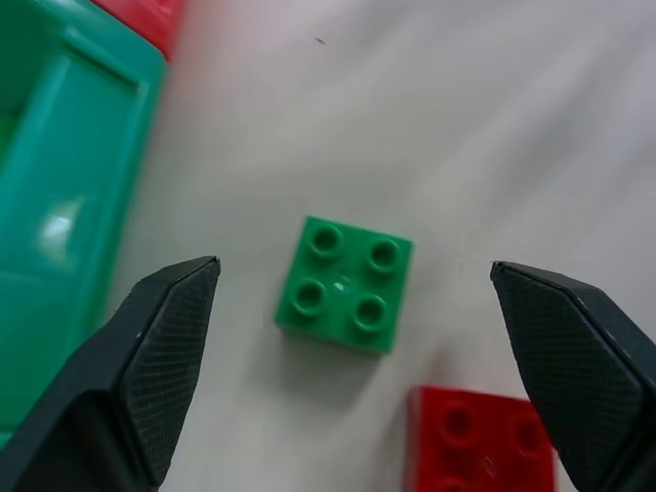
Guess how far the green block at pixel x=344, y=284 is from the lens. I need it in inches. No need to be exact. 4
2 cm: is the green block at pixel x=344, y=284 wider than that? Yes.
